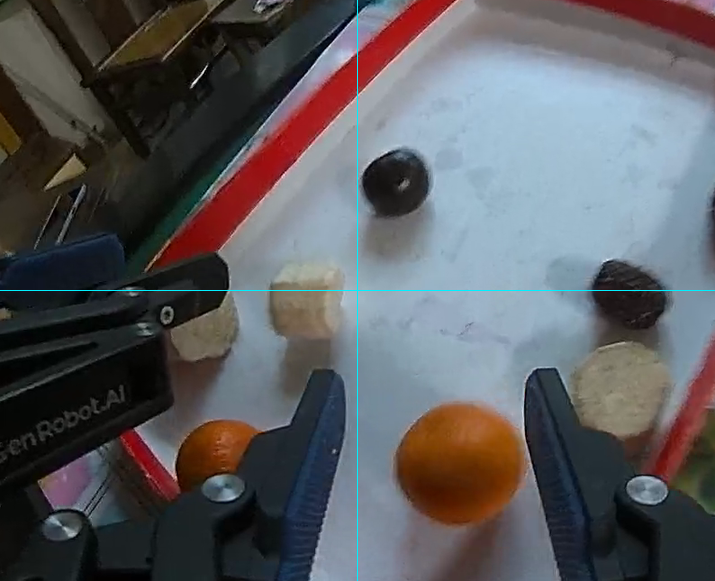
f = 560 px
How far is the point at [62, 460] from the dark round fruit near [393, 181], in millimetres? 164
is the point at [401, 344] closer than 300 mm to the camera yes
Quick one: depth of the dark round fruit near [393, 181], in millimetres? 219
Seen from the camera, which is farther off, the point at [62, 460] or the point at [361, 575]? point at [361, 575]
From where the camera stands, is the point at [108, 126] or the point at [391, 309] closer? point at [391, 309]
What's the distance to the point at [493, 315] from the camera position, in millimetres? 193
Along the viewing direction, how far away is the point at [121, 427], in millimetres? 107
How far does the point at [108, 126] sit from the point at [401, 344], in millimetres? 1973
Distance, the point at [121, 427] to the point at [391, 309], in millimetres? 122
